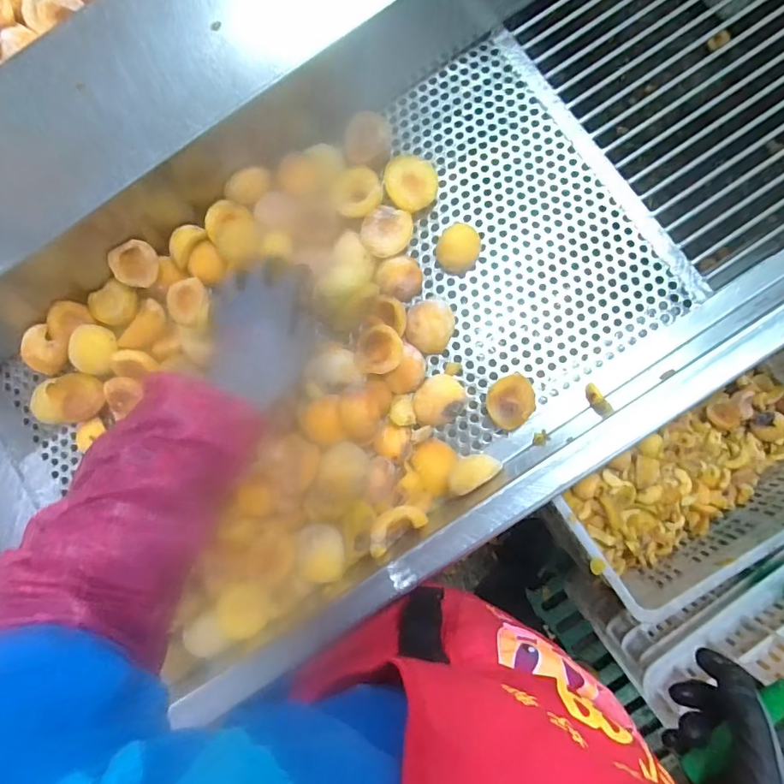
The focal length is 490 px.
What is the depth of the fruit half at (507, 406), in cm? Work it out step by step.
Edges: (510, 374), (510, 431)
True size: about 6.3 cm
Size in pixels = 431 - 374 = 57 px
Depth = focal length * true size / size in pixels = 490 * 6.3 / 57 = 54.2 cm
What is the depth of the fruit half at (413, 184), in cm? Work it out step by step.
Edges: (411, 154), (411, 214)
True size: about 6.9 cm
Size in pixels = 214 - 154 = 60 px
Depth = focal length * true size / size in pixels = 490 * 6.9 / 60 = 56.4 cm
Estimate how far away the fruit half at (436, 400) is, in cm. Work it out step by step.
Edges: (412, 400), (465, 400)
True size: about 6.0 cm
Size in pixels = 465 - 412 = 53 px
Depth = focal length * true size / size in pixels = 490 * 6.0 / 53 = 55.5 cm
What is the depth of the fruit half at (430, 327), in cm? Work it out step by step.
Edges: (430, 300), (430, 355)
True size: about 6.3 cm
Size in pixels = 355 - 300 = 55 px
Depth = focal length * true size / size in pixels = 490 * 6.3 / 55 = 56.1 cm
